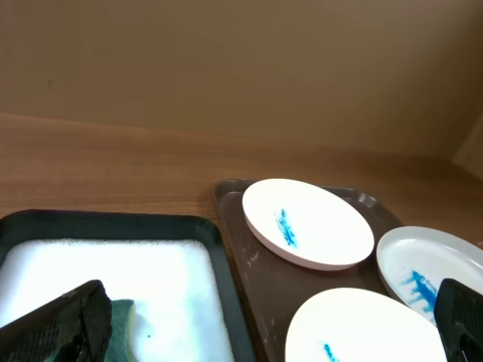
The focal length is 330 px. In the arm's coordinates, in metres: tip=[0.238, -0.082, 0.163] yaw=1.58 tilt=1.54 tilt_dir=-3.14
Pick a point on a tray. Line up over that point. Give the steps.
Tray: at (280, 285)
Where the gripper would land: below the image
Error right in the image: about 0.061 m
Error up in the image: about 0.187 m
Image right, in the arm's axes = (cos(yaw), sin(yaw)) = (cos(1.58), sin(1.58)) = (-0.009, 1.000)
Image up, in the arm's axes = (-sin(yaw), cos(yaw)) = (-1.000, -0.009)
Move = error right * image right + error up * image up = 0.061 * (-0.009, 1.000) + 0.187 * (-1.000, -0.009) = (-0.188, 0.059) m
Goal = tip + move = (0.238, -0.082) + (-0.188, 0.059) = (0.050, -0.023) m
Distance to move = sqrt((-0.188)^2 + 0.059^2) = 0.197 m
Lined up already (within 0.02 m)? 0.197 >= 0.02, so no
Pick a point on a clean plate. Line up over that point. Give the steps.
Clean plate: at (351, 325)
Where the gripper would land: below the image
Error right in the image: about 0.130 m
Error up in the image: about 0.146 m
Image right, in the arm's axes = (cos(yaw), sin(yaw)) = (cos(1.58), sin(1.58)) = (-0.009, 1.000)
Image up, in the arm's axes = (-sin(yaw), cos(yaw)) = (-1.000, -0.009)
Move = error right * image right + error up * image up = 0.130 * (-0.009, 1.000) + 0.146 * (-1.000, -0.009) = (-0.147, 0.129) m
Goal = tip + move = (0.238, -0.082) + (-0.147, 0.129) = (0.091, 0.047) m
Distance to move = sqrt((-0.147)^2 + 0.129^2) = 0.196 m
Lined up already (within 0.02 m)? 0.196 >= 0.02, so no
